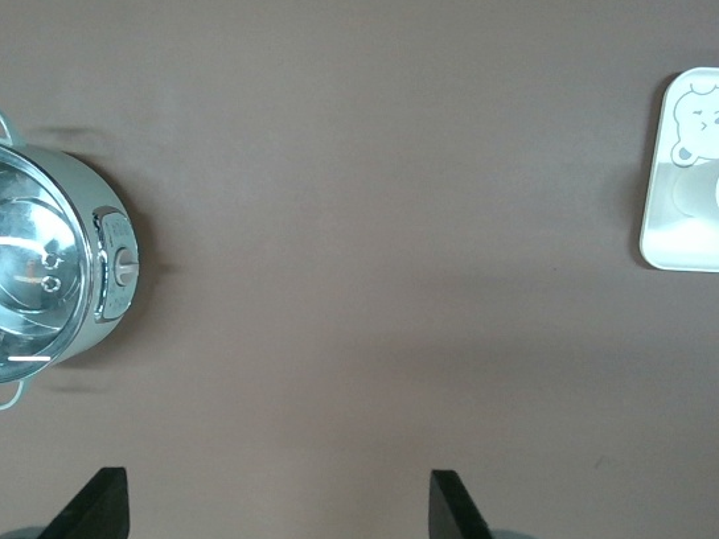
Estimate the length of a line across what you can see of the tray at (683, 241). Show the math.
Real span ≈ 22.1 cm
Opposite edges: (684, 71), (684, 271)
Span in the image = 271 − 71 = 200 px
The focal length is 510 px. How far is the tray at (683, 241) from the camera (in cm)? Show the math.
Depth = focal length × real span ÷ span in the image = 510 × 22.1 ÷ 200 = 56.4 cm
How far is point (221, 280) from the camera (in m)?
0.624
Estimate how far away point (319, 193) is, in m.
0.601
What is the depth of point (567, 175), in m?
0.586
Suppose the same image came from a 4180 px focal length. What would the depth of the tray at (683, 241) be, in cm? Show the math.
Depth = focal length × real span ÷ span in the image = 4180 × 22.1 ÷ 200 = 461.9 cm
